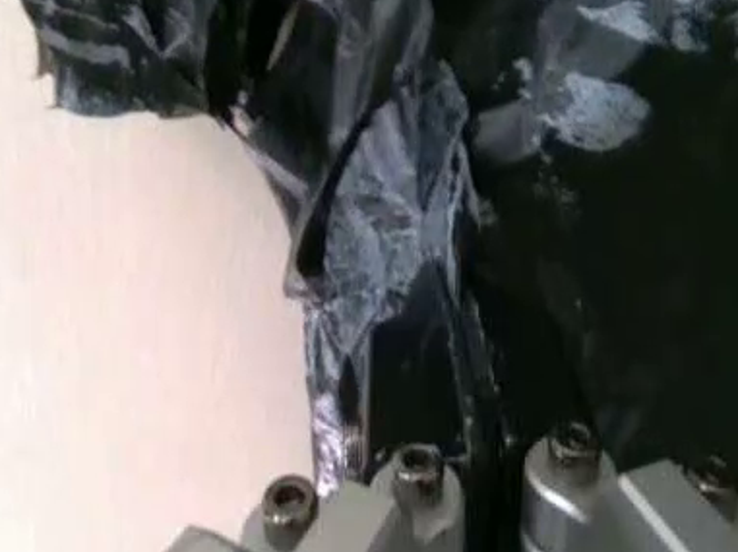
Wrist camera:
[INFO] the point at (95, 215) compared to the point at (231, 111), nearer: the point at (231, 111)
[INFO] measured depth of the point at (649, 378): 15.0 centimetres
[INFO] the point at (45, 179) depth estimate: 20.0 centimetres
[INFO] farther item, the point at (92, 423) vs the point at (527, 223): the point at (92, 423)
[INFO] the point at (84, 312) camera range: 22.8 centimetres
